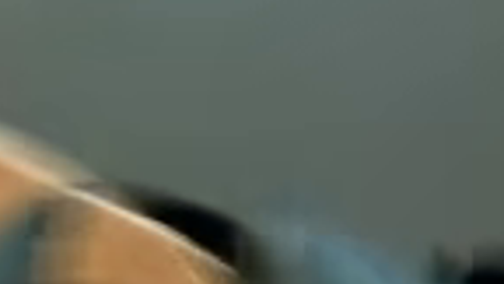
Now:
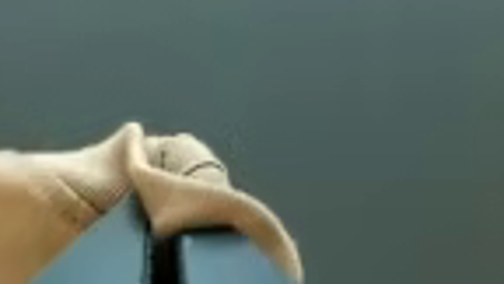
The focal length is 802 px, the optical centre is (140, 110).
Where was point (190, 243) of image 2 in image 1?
on the gripper
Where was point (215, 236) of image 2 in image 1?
on the gripper
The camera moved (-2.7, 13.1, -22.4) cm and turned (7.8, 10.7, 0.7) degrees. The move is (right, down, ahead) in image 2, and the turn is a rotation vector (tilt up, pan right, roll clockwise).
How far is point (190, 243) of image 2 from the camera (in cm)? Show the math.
Same point in image 1: it moves with the camera, so can't triangulate
Depth by eye ≈ 13.9 cm
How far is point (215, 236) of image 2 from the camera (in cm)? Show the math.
Same point in image 1: it moves with the camera, so can't triangulate
Depth by eye ≈ 14.0 cm
